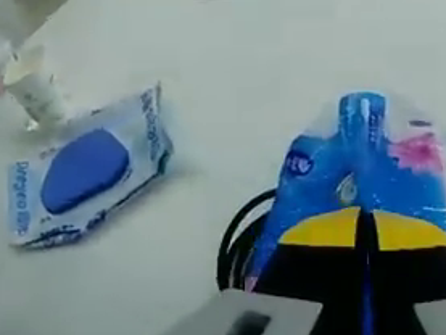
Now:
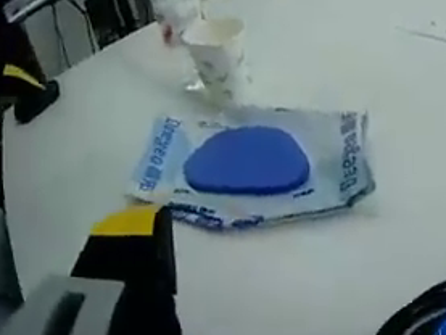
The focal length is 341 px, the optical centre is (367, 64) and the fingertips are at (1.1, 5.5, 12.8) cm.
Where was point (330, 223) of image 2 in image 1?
[155, 193]
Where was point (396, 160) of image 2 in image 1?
[196, 116]
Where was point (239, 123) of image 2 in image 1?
[67, 139]
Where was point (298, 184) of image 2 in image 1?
[122, 170]
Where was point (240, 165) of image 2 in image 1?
[77, 174]
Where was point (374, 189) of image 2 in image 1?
[173, 148]
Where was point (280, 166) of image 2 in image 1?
[106, 162]
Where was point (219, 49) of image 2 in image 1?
[31, 77]
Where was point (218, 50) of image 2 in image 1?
[30, 79]
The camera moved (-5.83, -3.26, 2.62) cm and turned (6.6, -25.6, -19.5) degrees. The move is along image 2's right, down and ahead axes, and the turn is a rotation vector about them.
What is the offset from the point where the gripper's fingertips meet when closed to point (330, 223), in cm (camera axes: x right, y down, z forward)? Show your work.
Match in image 1: (155, 193)
Lens distortion: too large to triangulate
Depth by eye ≈ 22.9 cm
Right of the camera ≈ -2.7 cm
Down from the camera ≈ 11.6 cm
Offset = (right, down, depth) − fingertips = (-2.7, 11.6, 22.9) − (1.1, 5.5, 12.8) = (-3.8, 6.1, 10.1) cm
If I closed now, would that point be between the fingertips? no
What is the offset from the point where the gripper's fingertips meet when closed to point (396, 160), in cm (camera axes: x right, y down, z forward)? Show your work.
Match in image 1: (196, 116)
Lens distortion: too large to triangulate
Depth by eye ≈ 28.2 cm
Right of the camera ≈ 2.5 cm
Down from the camera ≈ 8.1 cm
Offset = (right, down, depth) − fingertips = (2.5, 8.1, 28.2) − (1.1, 5.5, 12.8) = (1.4, 2.6, 15.4) cm
If I closed now, would that point be between the fingertips? no
